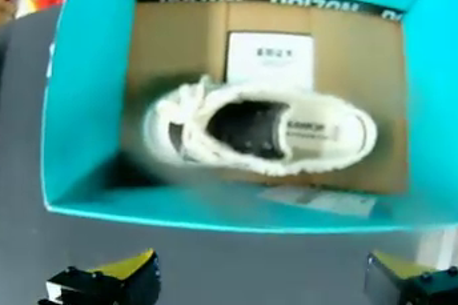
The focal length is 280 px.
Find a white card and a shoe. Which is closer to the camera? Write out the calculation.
White card: pixel (260, 56), depth ≈ 34.6 cm
Shoe: pixel (254, 128), depth ≈ 28.2 cm
Compare the depths: 28.2 < 34.6
Closer to the camera: shoe
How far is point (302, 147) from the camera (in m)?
0.315
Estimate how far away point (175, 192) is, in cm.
29.3
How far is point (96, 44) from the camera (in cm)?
25.7
